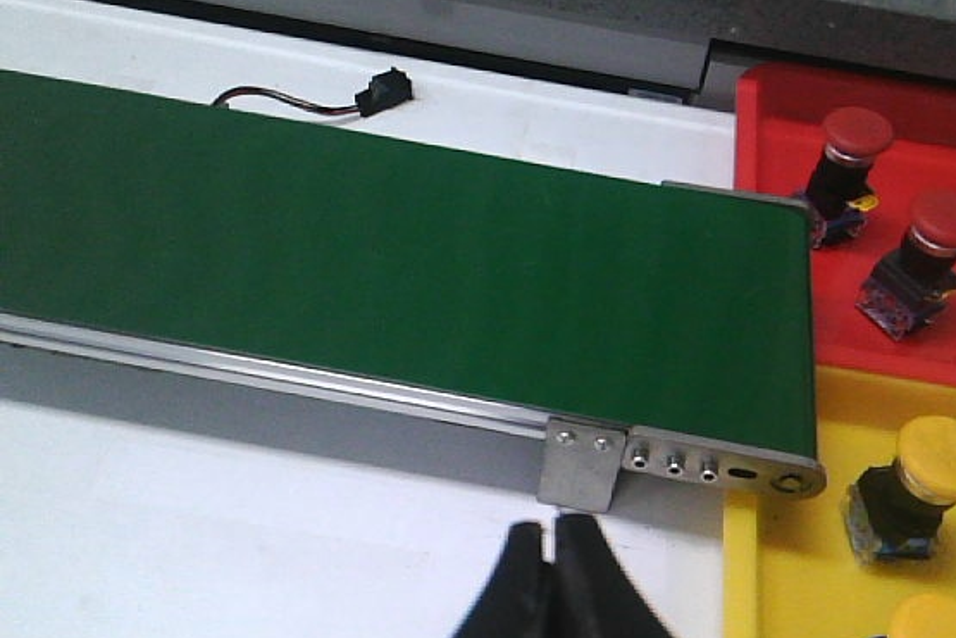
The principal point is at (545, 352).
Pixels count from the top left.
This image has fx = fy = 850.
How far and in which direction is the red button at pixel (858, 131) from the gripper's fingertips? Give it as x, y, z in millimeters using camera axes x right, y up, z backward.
[166, 151, -344]
